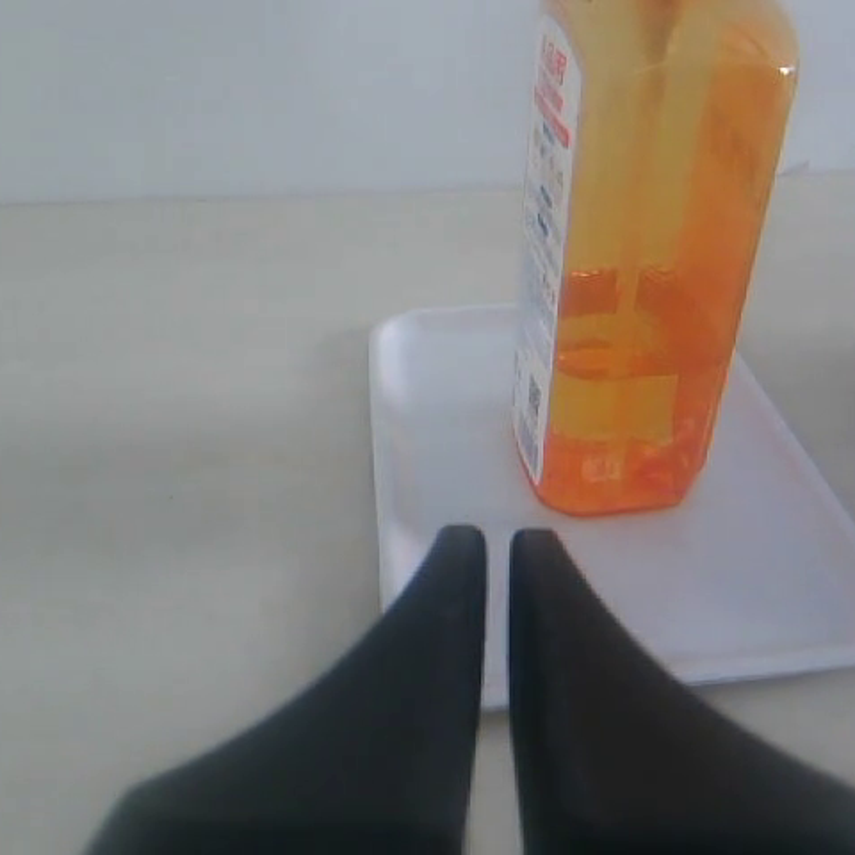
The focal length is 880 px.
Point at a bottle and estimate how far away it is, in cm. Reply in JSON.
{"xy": [663, 97], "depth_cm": 27.6}
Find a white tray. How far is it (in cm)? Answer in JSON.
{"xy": [754, 579], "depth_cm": 35.3}
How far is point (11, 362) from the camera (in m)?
0.477
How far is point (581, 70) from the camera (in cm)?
27.7
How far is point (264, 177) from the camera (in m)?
0.654
